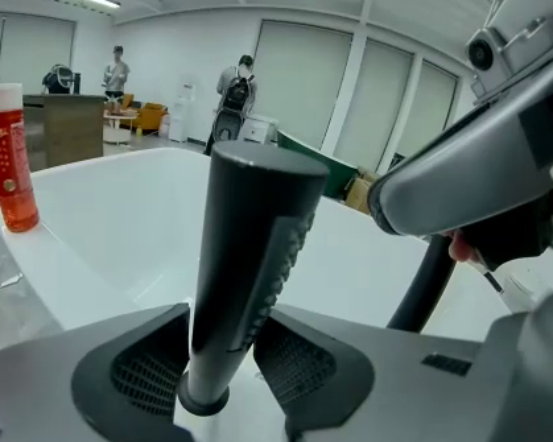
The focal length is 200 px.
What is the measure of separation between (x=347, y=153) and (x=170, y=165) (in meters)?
3.193

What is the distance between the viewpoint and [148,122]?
10.277ft

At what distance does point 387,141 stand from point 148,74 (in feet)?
16.329

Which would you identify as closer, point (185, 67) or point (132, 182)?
point (132, 182)

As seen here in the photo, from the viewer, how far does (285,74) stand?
9.701 feet

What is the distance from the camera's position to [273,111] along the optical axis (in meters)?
3.262

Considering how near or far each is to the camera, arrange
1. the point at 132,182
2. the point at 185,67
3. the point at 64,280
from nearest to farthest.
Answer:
1. the point at 64,280
2. the point at 132,182
3. the point at 185,67

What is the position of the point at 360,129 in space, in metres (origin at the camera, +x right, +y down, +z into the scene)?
(1.444, -1.451, 3.133)

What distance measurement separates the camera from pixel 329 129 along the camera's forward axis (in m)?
3.138

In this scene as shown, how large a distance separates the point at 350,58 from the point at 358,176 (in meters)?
1.880

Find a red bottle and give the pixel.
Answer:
(11,155)

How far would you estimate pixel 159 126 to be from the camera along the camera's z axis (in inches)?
132.53

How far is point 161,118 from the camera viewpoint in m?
3.310

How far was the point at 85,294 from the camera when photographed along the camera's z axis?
0.473 feet

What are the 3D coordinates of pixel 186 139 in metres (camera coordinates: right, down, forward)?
(-1.781, -1.701, 3.584)

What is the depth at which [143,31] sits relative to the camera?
8.715 feet

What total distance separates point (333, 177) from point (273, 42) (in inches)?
98.74

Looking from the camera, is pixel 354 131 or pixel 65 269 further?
pixel 354 131
